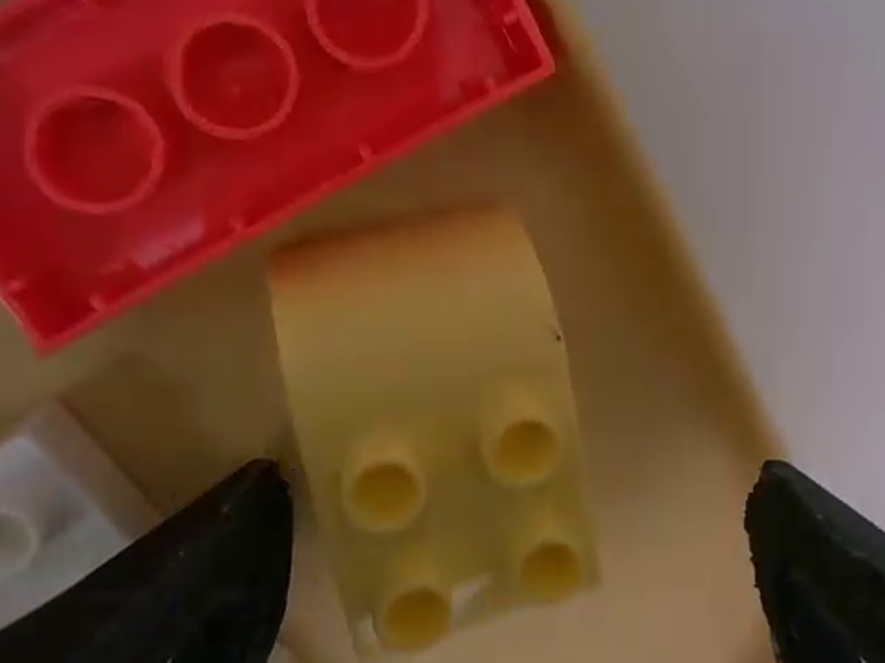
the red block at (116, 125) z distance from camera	0.08 m
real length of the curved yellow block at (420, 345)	0.05 m
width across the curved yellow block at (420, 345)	0.03 m
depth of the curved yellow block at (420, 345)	0.08 m
